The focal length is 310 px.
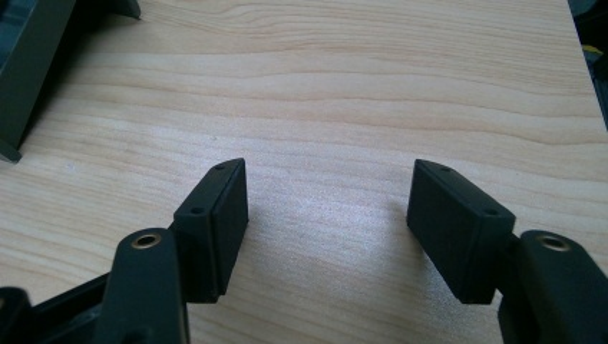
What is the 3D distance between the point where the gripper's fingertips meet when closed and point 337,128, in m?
0.028

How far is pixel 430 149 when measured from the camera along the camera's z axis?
12.2 centimetres

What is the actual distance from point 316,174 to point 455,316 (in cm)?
6.3

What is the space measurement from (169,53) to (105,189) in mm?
72

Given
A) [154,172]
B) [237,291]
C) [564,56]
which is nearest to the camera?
[237,291]

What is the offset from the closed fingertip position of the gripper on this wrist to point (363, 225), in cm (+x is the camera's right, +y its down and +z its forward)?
(1.2, 1.2, -0.6)

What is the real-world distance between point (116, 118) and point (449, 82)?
5.69 inches

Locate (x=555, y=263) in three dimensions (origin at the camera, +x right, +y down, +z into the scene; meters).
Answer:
(0.047, 0.017, 0.057)

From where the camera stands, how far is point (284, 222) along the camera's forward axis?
0.352 ft

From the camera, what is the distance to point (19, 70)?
0.114m

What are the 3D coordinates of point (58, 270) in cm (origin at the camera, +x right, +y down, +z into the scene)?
(-7.9, 3.2, 9.9)

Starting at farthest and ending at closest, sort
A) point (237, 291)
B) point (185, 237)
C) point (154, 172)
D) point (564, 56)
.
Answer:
point (564, 56), point (154, 172), point (237, 291), point (185, 237)

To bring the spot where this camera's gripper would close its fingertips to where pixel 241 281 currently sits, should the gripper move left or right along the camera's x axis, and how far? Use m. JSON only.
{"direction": "left", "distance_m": 0.028}

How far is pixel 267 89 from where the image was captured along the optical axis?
13.7cm

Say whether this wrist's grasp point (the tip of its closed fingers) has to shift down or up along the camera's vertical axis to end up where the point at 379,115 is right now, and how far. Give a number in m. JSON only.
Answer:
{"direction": "up", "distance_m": 0.030}

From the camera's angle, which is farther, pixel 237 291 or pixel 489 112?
pixel 489 112

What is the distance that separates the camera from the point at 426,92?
5.35 inches

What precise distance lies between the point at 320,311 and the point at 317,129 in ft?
0.222

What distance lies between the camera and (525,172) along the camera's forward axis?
0.383 feet

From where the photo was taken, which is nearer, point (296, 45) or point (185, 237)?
point (185, 237)

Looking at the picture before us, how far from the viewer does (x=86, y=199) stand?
0.111 m

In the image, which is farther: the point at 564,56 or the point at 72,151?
the point at 564,56

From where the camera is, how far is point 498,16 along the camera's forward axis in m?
0.162

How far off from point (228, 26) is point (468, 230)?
0.145 meters

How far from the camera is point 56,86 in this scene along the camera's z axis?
0.138 meters

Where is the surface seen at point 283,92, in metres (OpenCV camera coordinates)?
(-0.009, -0.035, 0.136)

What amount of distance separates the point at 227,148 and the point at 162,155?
25 millimetres
